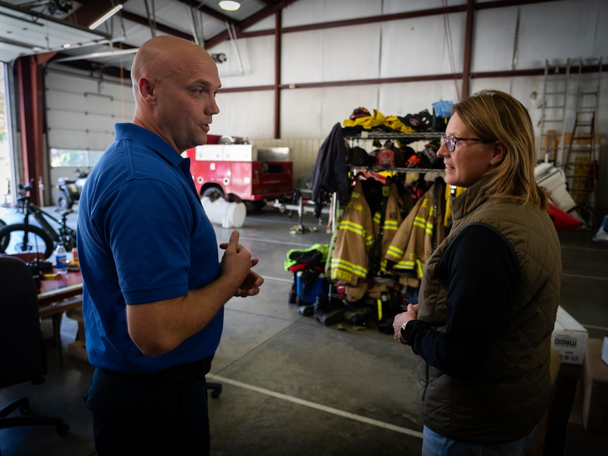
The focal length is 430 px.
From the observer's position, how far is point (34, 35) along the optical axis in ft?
28.1

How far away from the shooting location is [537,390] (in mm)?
1310

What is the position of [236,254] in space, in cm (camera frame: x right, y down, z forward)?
(-20, 8, 125)

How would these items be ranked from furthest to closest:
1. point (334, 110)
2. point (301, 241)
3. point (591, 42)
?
point (334, 110)
point (591, 42)
point (301, 241)

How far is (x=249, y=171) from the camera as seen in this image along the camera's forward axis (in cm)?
1192

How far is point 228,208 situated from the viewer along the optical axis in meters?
10.7

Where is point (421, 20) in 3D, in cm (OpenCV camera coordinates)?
(360, -636, 1313)

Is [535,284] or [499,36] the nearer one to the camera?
[535,284]

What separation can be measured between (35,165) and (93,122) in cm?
306

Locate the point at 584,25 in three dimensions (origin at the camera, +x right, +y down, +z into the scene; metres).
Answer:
(7.57, -5.47, 11.61)

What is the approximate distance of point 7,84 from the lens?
12.4 metres

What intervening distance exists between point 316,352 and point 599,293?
4440mm

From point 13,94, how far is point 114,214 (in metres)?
14.8

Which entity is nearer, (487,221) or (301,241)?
(487,221)

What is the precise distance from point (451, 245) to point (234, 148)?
1145 cm

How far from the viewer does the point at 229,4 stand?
10815 mm

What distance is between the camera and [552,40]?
11.9 metres

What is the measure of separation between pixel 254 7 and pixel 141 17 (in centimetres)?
400

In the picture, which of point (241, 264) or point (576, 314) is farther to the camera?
point (576, 314)

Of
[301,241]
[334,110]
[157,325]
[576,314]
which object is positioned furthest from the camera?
[334,110]

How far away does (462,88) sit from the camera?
12739 millimetres

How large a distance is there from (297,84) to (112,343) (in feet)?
49.1

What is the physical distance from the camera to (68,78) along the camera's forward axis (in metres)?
14.6
